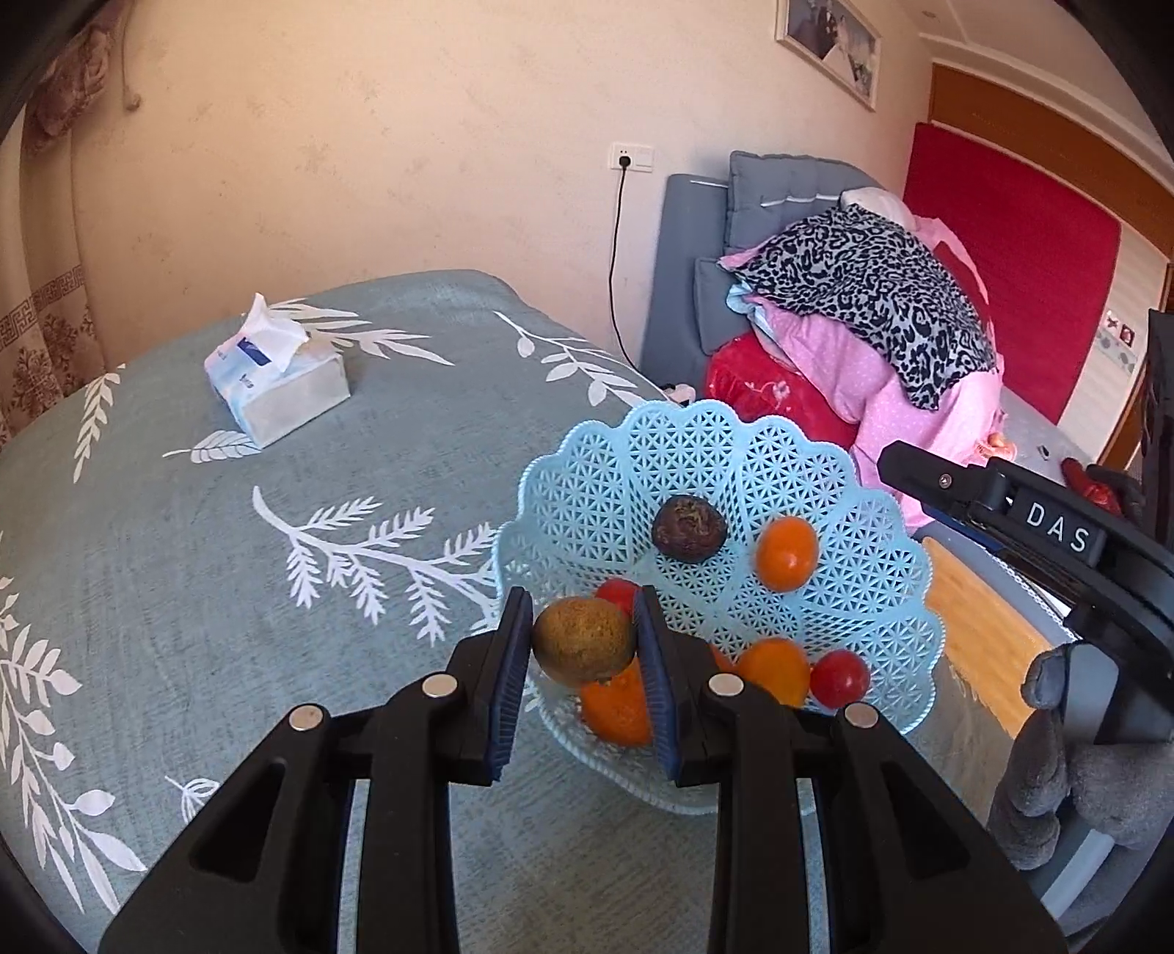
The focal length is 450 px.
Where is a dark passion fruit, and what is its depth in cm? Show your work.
Position in the image: (690, 528)
Edge pixels: (681, 563), (698, 496)
Size in the image = √((698 - 681)² + (563 - 496)²) = 69 px
Real size ≈ 3.7 cm
Distance from the camera = focal length × real size / size in the image = 450 × 3.7 / 69 = 24.1 cm
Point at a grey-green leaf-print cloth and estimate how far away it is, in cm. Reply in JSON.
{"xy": [221, 550], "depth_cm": 20.9}
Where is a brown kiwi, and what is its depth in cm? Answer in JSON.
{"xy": [584, 639], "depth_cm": 10.8}
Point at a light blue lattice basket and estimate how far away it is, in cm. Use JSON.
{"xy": [661, 469], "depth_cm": 25.7}
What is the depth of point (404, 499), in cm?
26.1
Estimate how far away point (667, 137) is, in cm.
113.3
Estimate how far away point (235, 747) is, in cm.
13.5
